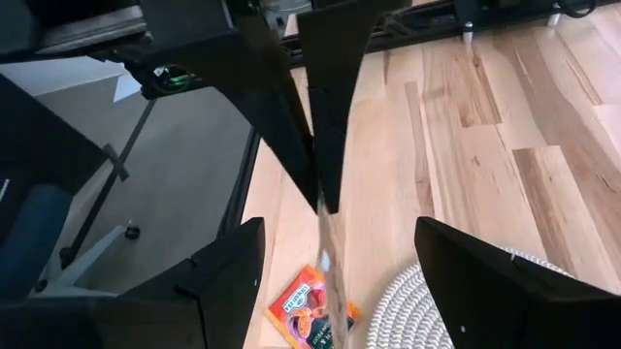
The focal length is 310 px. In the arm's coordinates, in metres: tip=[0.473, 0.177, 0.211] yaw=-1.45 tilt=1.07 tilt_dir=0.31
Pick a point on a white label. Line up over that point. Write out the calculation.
White label: at (296, 301)
Where the gripper would land: (411, 341)
Gap right in the picture ≈ -0.105 m
Gap up in the picture ≈ 0.043 m
Picture right, in the arm's axes = (cos(yaw), sin(yaw)) = (cos(-1.45), sin(-1.45)) = (0.121, -0.993)
Picture up, in the arm's axes = (-sin(yaw), cos(yaw)) = (0.993, 0.121)
Move = gap right · picture right + gap up · picture up = -0.105 · (0.121, -0.993) + 0.043 · (0.993, 0.121) = (0.030, 0.109) m
Goal = tip + move = (0.473, 0.177) + (0.030, 0.109) = (0.503, 0.286) m
Length of the move = √(0.030² + 0.109²) = 0.113 m
Already lined up (within 0.02 m)? 0.113 ≥ 0.02, so no
